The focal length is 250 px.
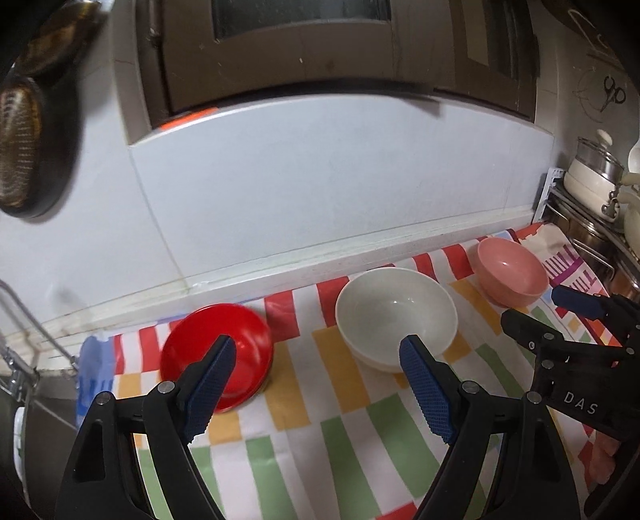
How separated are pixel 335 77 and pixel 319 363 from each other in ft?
0.949

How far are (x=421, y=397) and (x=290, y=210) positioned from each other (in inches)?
8.96

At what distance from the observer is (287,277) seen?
30.0cm

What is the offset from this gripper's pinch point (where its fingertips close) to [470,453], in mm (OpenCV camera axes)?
(40, 12, -89)

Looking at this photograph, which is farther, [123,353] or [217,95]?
[123,353]

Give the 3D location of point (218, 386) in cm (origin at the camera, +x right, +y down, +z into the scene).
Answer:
(-4.0, 4.7, 8.7)

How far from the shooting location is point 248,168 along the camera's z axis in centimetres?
22.1

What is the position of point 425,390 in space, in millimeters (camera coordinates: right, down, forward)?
(41, 45, 80)

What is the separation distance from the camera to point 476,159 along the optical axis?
27.9cm

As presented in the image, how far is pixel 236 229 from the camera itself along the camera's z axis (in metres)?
0.260

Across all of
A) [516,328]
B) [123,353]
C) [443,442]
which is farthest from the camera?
[123,353]

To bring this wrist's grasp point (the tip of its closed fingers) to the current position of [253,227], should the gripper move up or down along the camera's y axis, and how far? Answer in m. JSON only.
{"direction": "up", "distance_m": 0.084}

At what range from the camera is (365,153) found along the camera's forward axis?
0.242 m

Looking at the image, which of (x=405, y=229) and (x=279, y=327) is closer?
(x=279, y=327)

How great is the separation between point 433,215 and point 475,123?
0.510 ft

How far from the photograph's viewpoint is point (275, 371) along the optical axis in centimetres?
23.7

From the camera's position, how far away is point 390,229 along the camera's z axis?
319 mm

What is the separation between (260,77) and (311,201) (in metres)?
0.150

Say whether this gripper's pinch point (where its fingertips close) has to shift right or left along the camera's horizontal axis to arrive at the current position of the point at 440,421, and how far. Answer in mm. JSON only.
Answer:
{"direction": "right", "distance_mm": 42}

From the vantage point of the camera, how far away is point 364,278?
10.37 inches

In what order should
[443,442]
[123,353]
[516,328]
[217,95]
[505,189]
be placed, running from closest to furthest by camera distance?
[516,328]
[443,442]
[217,95]
[123,353]
[505,189]

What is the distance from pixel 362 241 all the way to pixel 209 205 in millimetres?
193

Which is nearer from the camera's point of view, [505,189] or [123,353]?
[123,353]

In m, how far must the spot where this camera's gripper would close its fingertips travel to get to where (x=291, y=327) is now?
0.152

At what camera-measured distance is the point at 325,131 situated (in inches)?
8.55

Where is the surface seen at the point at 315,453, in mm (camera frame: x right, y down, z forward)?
(-2, 157, 171)

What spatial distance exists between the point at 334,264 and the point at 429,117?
220 mm
